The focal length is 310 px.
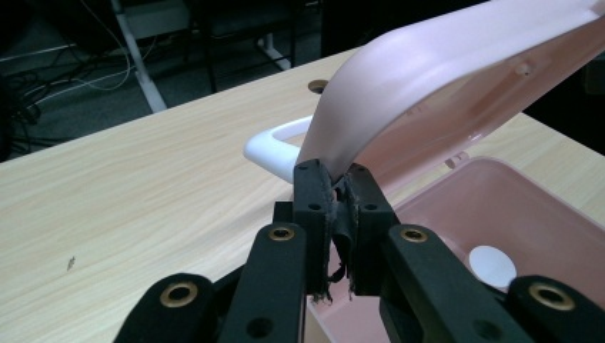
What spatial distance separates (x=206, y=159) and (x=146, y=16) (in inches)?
53.89

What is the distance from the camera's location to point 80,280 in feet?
1.056

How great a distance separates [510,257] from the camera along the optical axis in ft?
0.995

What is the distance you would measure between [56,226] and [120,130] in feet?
0.577

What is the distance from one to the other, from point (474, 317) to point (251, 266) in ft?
0.131

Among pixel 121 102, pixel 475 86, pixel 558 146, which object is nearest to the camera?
pixel 475 86

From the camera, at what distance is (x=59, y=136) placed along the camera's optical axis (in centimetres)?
138.9

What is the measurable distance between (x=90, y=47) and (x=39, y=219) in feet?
5.883

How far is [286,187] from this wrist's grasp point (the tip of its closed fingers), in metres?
0.303

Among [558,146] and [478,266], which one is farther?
[558,146]

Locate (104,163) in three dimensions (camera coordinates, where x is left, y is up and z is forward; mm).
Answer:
(280, 11, 436)

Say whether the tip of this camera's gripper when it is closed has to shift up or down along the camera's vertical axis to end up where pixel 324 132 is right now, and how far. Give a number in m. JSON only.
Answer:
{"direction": "up", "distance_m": 0.021}

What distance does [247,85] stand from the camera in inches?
22.83

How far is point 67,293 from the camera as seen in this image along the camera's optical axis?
0.313 metres

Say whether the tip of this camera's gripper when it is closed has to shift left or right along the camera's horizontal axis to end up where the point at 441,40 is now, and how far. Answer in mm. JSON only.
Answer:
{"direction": "right", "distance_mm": 33}

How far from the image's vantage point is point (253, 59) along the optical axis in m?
1.881

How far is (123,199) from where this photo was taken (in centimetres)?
39.5

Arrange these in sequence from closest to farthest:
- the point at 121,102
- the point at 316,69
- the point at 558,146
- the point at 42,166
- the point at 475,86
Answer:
the point at 475,86
the point at 42,166
the point at 558,146
the point at 316,69
the point at 121,102

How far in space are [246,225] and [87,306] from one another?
0.175 meters

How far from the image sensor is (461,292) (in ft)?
0.181

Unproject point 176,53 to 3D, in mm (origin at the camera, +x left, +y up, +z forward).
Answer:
(778, 727, 1901)

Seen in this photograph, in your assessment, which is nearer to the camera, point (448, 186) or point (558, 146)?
point (448, 186)

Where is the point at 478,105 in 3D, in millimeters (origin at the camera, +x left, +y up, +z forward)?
(-122, 46, 213)

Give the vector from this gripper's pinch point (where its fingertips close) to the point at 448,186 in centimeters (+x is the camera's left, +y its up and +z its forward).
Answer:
(-12.4, -0.6, 16.8)

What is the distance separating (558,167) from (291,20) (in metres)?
1.187

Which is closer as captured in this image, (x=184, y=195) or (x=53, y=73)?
(x=184, y=195)

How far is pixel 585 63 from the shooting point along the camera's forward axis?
19.3 centimetres
